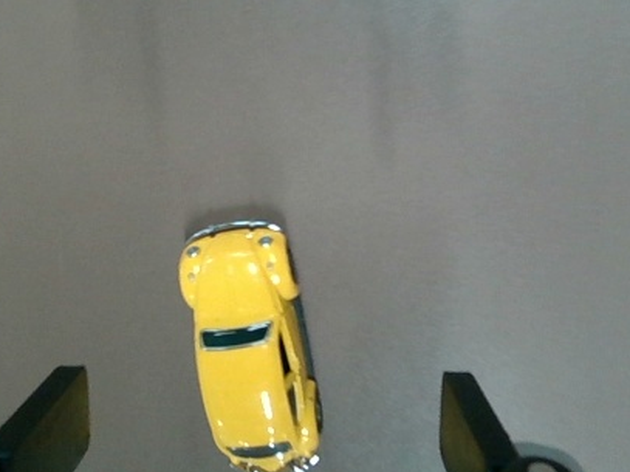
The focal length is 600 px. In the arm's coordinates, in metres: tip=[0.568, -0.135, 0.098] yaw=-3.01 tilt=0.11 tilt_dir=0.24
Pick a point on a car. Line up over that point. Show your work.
Car: pixel (251, 359)
Going straight down, the gripper lands at: (306, 296)
Gap right in the picture ≈ -0.020 m
Gap up in the picture ≈ -0.019 m
Picture right, in the arm's axes = (cos(yaw), sin(yaw)) = (cos(-3.01), sin(-3.01)) = (-0.991, -0.131)
Picture up, in the arm's axes = (-sin(yaw), cos(yaw)) = (0.131, -0.991)
Move = gap right * picture right + gap up * picture up = -0.020 * (-0.991, -0.131) + (-0.019) * (0.131, -0.991) = (0.017, 0.021) m
New position = tip + move = (0.568, -0.135) + (0.017, 0.021) = (0.585, -0.114) m
Length of the move = sqrt(0.017^2 + 0.021^2) = 0.027 m
Already lined up (within 0.02 m)? 0.027 >= 0.02, so no
